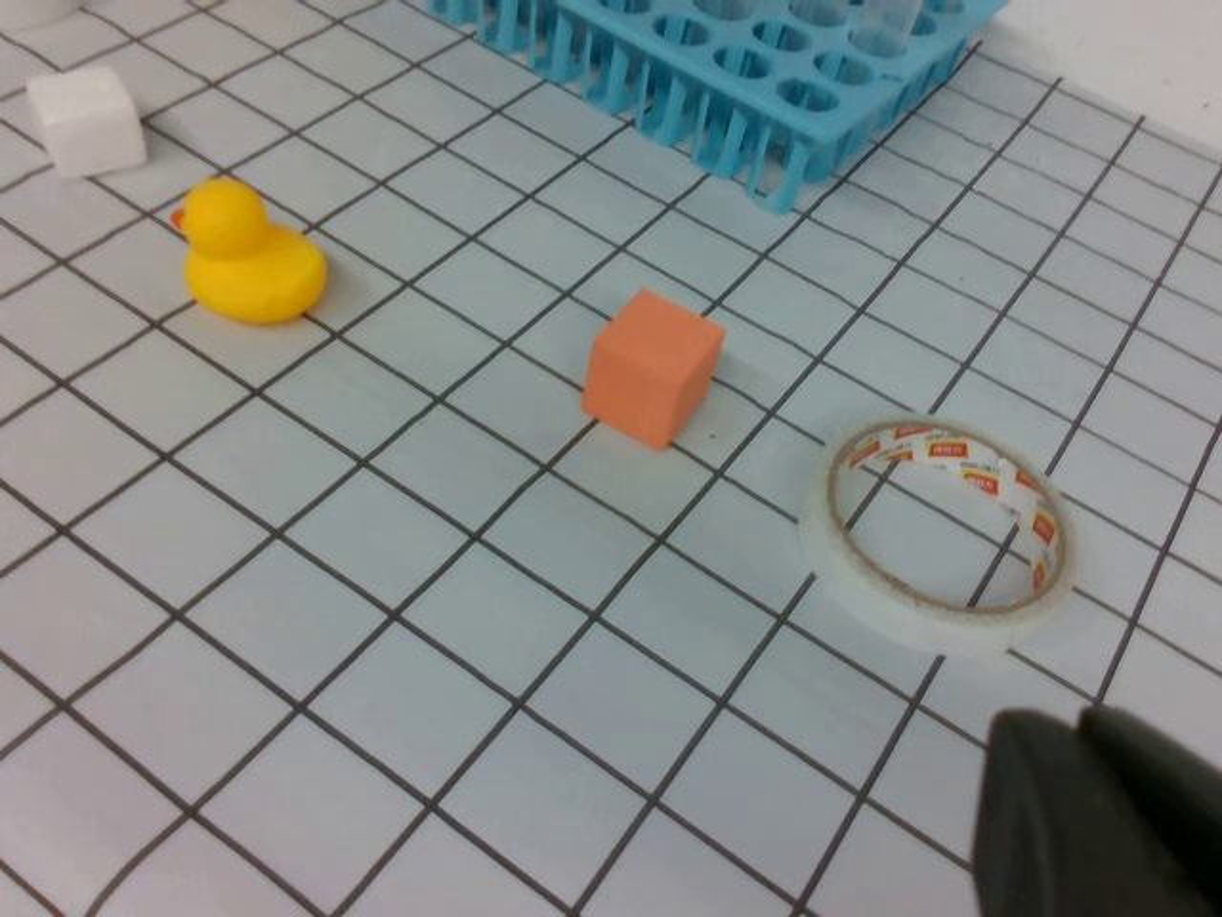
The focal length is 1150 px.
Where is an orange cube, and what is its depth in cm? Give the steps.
Position in the image: (652, 367)
Endpoints: (619, 430), (681, 305)
Apparent span = √((681 − 619)² + (430 − 305)²) = 140 px
True span ≈ 5.1 cm
Distance = focal length × true span ÷ apparent span = 1150 × 5.1 ÷ 140 = 41.9 cm
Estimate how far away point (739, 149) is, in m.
0.526
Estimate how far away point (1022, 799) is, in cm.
9.9
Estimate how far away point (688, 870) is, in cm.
32.8
